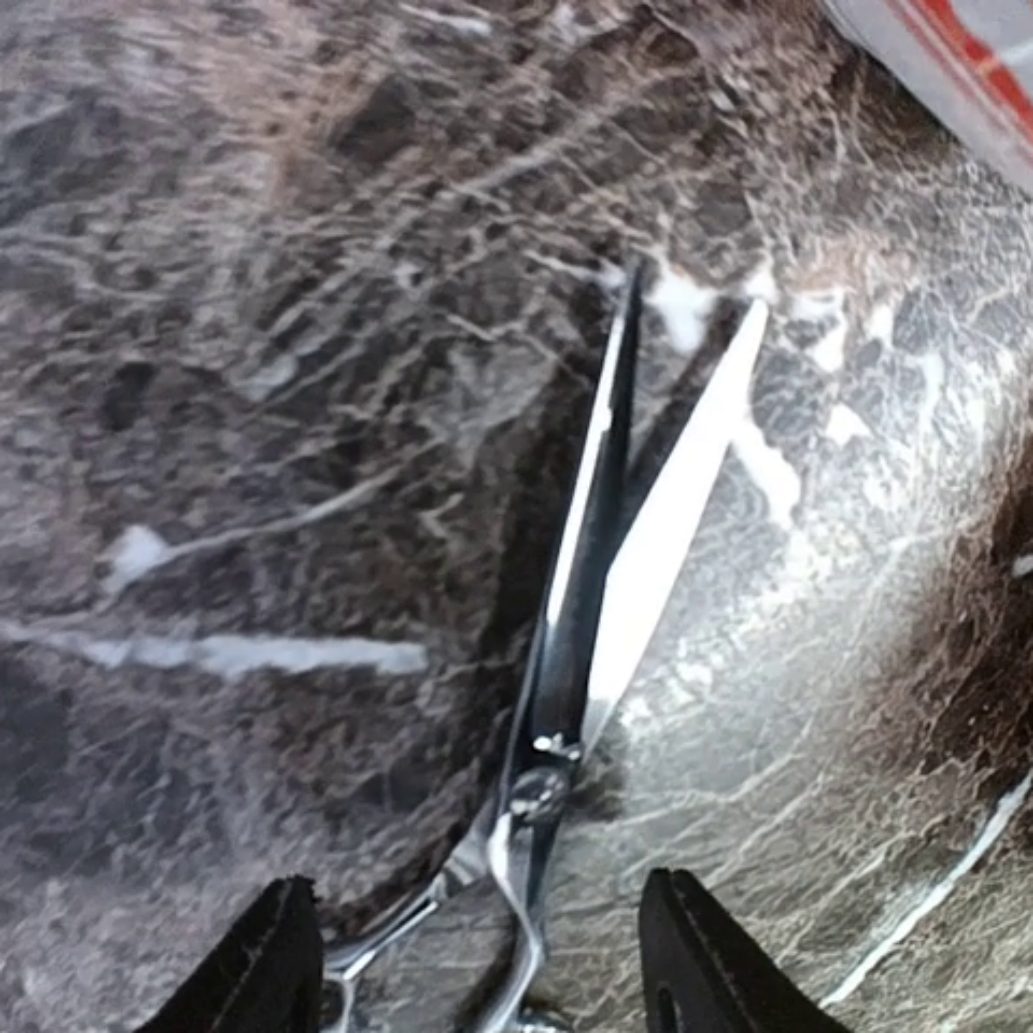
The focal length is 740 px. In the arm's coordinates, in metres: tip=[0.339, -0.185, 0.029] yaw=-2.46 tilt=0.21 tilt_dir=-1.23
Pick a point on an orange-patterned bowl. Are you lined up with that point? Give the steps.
Orange-patterned bowl: pixel (1031, 76)
Going straight down, the gripper lands at: (475, 846)
Offset right in the picture ~ 0.080 m
Offset up in the picture ~ 0.117 m
Picture right, in the arm's axes = (cos(yaw), sin(yaw)) = (cos(-2.46), sin(-2.46)) = (-0.777, -0.630)
Picture up, in the arm's axes = (-sin(yaw), cos(yaw)) = (0.630, -0.777)
Move = offset right * picture right + offset up * picture up = 0.080 * (-0.777, -0.630) + 0.117 * (0.630, -0.777) = (0.012, -0.141) m
Target = tip + move = (0.339, -0.185) + (0.012, -0.141) = (0.351, -0.326) m
Distance to move = sqrt(0.012**2 + (-0.141)**2) = 0.142 m
Lined up (within 0.02 m)? 0.142 >= 0.02, so no
